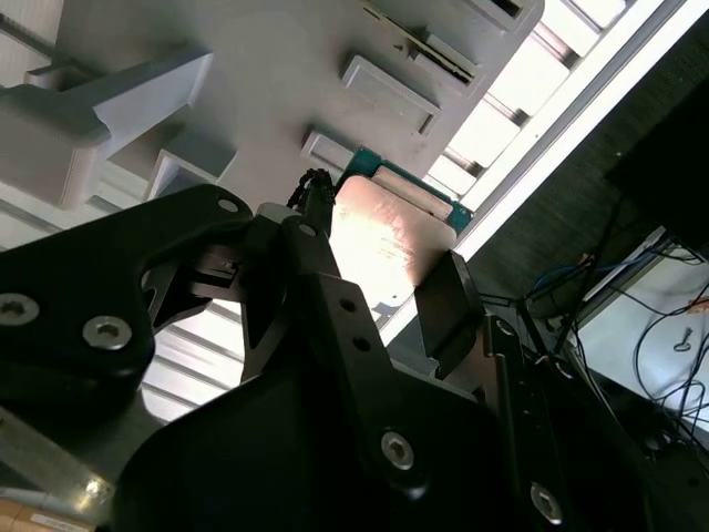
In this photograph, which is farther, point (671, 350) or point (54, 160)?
point (671, 350)

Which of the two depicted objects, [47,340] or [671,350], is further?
[671,350]

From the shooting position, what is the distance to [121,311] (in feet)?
0.23

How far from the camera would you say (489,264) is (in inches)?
51.71

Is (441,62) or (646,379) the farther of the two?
(646,379)

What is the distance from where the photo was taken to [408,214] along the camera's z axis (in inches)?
5.64

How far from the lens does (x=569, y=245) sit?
4.172 ft

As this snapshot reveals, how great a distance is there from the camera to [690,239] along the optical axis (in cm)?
86.5

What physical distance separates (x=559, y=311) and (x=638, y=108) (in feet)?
1.91

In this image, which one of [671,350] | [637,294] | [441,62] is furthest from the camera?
[671,350]

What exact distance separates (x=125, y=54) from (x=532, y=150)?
0.24m

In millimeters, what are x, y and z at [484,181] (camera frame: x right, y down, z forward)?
(86, -53, 286)

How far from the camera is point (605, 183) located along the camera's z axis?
116.1 centimetres

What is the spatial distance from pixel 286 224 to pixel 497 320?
0.209 feet

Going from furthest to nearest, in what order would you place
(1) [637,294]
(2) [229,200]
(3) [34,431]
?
(1) [637,294], (2) [229,200], (3) [34,431]

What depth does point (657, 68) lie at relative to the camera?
1002 mm

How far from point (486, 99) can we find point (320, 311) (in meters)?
0.22

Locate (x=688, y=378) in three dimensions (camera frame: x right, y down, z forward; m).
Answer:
(1.064, 0.368, 1.375)

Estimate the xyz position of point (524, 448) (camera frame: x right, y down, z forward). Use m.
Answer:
(0.031, 0.033, 0.078)

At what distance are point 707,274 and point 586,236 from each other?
306 millimetres

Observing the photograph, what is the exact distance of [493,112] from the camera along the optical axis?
261 millimetres

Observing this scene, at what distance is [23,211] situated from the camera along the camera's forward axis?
30.2 centimetres

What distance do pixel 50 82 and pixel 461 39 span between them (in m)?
0.21
